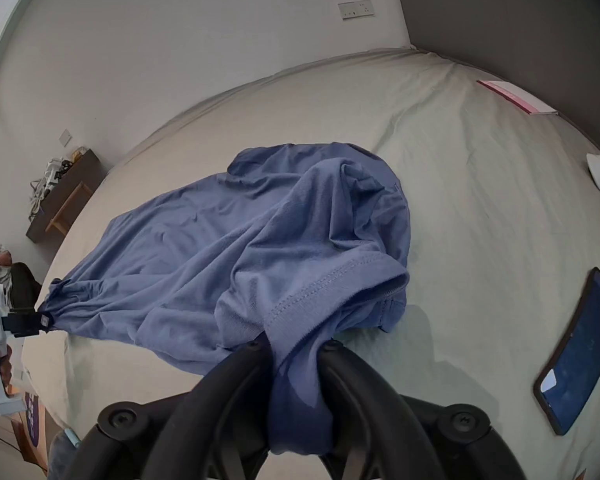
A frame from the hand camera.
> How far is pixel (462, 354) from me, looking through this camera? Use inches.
Roughly 4.7 inches.
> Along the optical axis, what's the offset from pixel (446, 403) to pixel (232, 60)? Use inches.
Roughly 30.4 inches.
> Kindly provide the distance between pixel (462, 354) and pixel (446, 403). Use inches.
Roughly 1.5 inches.
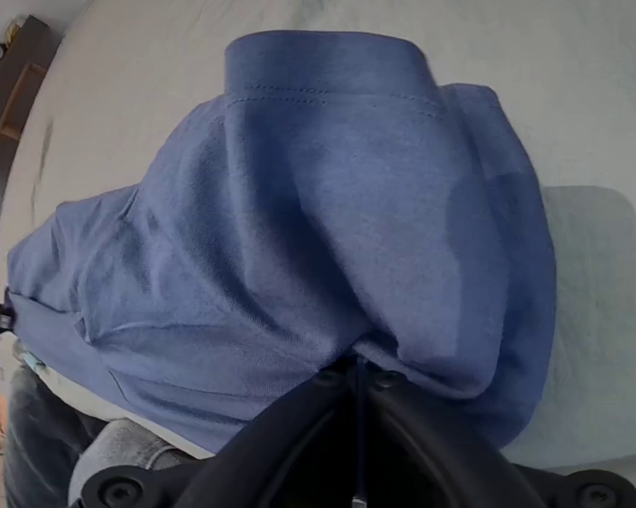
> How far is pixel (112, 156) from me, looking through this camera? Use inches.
Roughly 11.5 inches.
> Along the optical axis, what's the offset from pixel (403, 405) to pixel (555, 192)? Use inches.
Roughly 0.9 inches.
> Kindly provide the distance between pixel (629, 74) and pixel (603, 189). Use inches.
Roughly 2.2 inches.
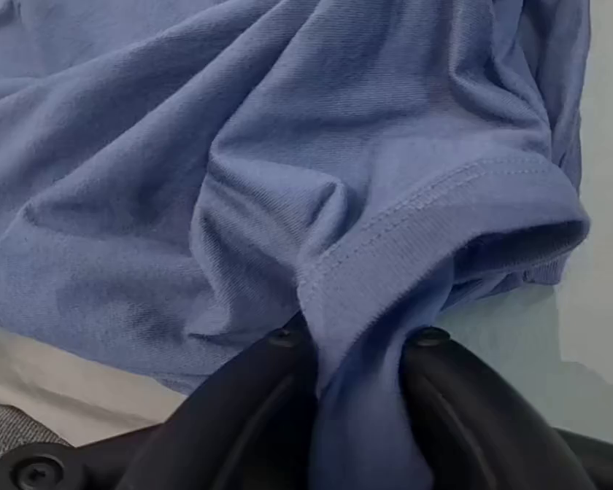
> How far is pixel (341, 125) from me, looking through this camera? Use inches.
Roughly 5.0 inches.
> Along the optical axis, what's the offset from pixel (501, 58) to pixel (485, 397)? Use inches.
Roughly -1.8 inches.
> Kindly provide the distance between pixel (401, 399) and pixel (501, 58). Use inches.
Roughly 4.4 inches.
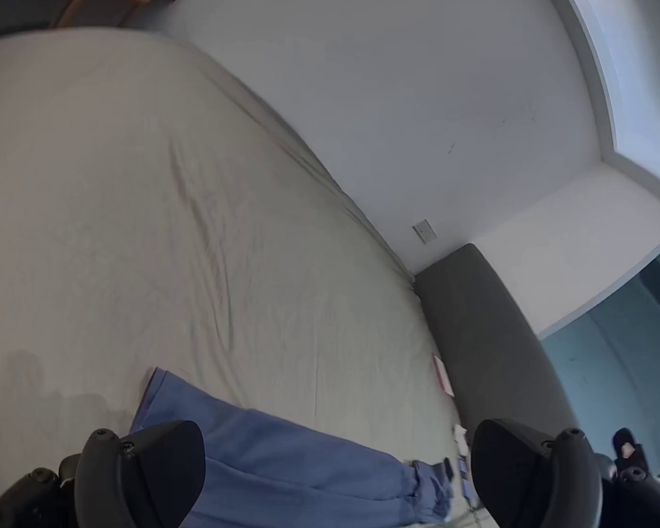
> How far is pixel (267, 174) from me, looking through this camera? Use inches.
Roughly 27.9 inches.
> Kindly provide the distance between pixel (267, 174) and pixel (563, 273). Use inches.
Roughly 60.0 inches.
